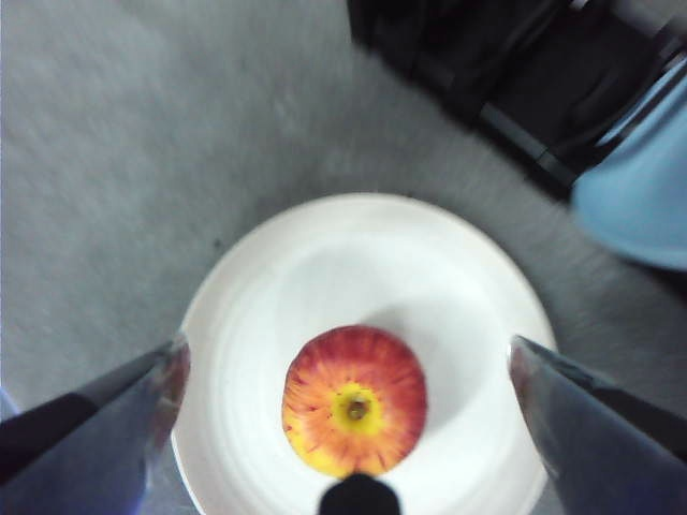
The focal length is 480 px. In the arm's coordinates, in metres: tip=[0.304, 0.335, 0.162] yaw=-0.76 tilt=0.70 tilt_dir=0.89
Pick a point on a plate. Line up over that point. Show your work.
Plate: pixel (365, 279)
Spot straight below the gripper: (362, 373)
Offset right in the image ≈ -0.001 m
Offset up in the image ≈ 0.058 m
Image right, in the arm's axes = (cos(yaw), sin(yaw)) = (cos(-0.76), sin(-0.76)) = (0.725, -0.689)
Image up, in the arm's axes = (-sin(yaw), cos(yaw)) = (0.689, 0.725)
Move = offset right × image right + offset up × image up = -0.001 × (0.725, -0.689) + 0.058 × (0.689, 0.725) = (0.039, 0.043) m
Goal = tip + move = (0.304, 0.335) + (0.039, 0.043) = (0.343, 0.378) m
Distance to move = √(0.039² + 0.043²) = 0.058 m
Lined up to begin with (within 0.02 m)? 0.058 ≥ 0.02, so no
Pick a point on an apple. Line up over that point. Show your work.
Apple: pixel (354, 400)
Spot straight below the gripper: (362, 373)
Offset right in the image ≈ -0.004 m
Offset up in the image ≈ -0.011 m
Image right, in the arm's axes = (cos(yaw), sin(yaw)) = (cos(-0.76), sin(-0.76)) = (0.725, -0.689)
Image up, in the arm's axes = (-sin(yaw), cos(yaw)) = (0.689, 0.725)
Move = offset right × image right + offset up × image up = -0.004 × (0.725, -0.689) + (-0.011) × (0.689, 0.725) = (-0.010, -0.005) m
Goal = tip + move = (0.304, 0.335) + (-0.010, -0.005) = (0.294, 0.330) m
Distance to move = √((-0.010)² + (-0.005)²) = 0.011 m
Lined up to begin with (within 0.02 m)? 0.011 < 0.02, so yes
